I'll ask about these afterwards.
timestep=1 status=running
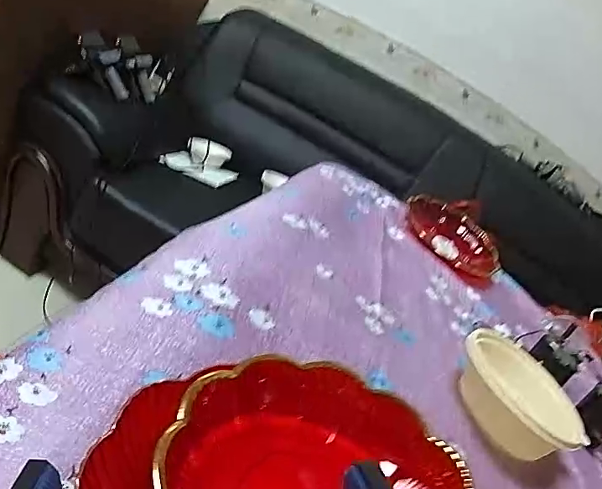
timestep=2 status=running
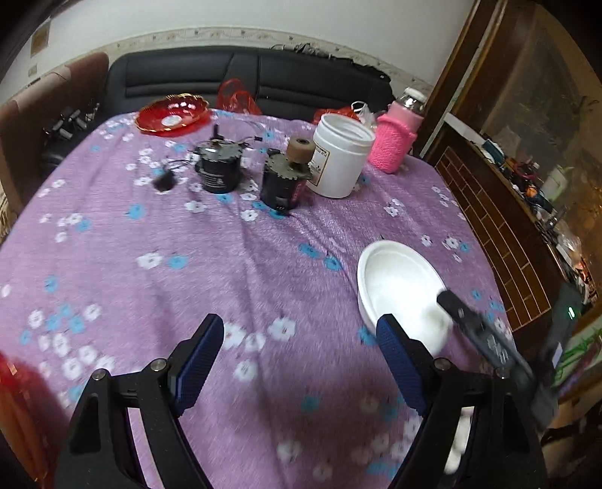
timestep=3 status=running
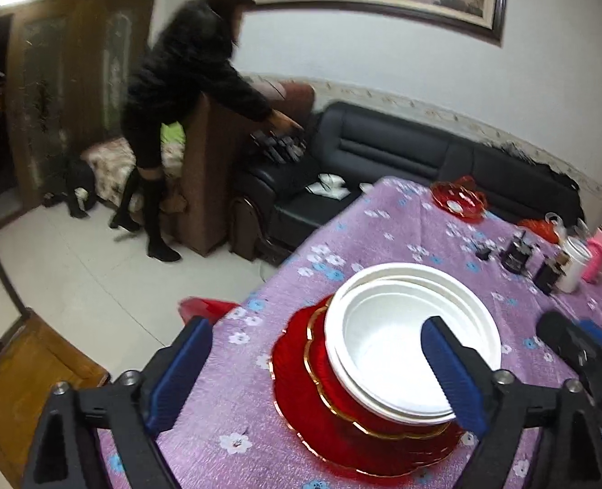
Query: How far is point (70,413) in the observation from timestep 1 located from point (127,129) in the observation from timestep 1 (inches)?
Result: 45.0
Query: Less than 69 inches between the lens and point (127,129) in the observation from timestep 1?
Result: yes
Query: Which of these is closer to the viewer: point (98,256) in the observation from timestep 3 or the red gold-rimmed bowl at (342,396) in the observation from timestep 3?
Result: red gold-rimmed bowl at (342,396) in the observation from timestep 3
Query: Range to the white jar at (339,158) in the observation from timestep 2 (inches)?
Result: 11.2
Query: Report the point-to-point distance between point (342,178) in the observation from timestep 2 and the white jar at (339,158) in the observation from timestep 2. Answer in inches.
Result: 1.3
